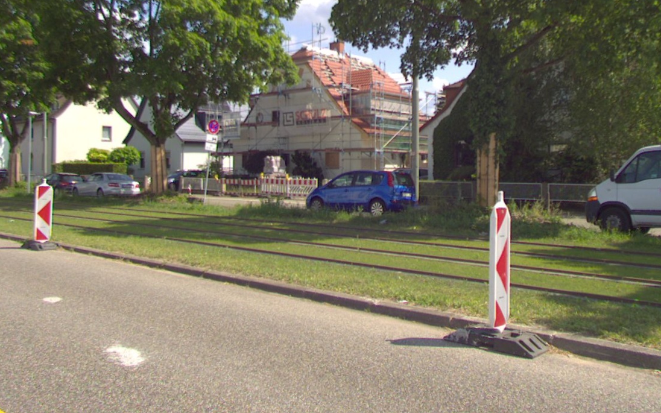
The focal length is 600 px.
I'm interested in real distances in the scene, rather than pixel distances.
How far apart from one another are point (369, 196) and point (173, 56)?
10.9 meters

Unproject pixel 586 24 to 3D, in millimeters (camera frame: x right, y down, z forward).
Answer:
(6655, -4583, 15109)

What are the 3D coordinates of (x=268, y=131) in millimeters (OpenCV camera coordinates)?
(-4449, -5253, 42783)

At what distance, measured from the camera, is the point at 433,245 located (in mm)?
12123

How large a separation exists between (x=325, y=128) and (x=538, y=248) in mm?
26843

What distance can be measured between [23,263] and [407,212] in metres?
10.5

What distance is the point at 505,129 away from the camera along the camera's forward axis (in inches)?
644

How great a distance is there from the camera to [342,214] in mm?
17798

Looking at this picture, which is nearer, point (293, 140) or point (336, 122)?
point (336, 122)

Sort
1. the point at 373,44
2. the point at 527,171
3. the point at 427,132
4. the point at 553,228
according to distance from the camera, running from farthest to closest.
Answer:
1. the point at 427,132
2. the point at 527,171
3. the point at 373,44
4. the point at 553,228

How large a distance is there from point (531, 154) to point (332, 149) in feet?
51.1

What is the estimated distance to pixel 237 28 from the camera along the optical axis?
23243 mm

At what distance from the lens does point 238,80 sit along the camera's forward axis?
33.9 m

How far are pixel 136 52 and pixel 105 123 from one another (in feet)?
126

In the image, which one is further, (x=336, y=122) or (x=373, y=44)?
(x=336, y=122)

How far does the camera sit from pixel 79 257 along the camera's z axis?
35.0ft

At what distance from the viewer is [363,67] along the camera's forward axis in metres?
45.5

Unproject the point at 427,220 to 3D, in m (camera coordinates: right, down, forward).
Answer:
(2.55, 0.36, 15.75)

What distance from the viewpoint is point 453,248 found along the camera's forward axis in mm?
11982

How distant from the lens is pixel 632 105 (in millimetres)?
21818

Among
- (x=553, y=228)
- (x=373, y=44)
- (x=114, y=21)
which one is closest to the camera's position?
(x=553, y=228)

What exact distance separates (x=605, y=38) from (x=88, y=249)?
1203 centimetres

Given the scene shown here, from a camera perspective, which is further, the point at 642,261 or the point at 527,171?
the point at 527,171
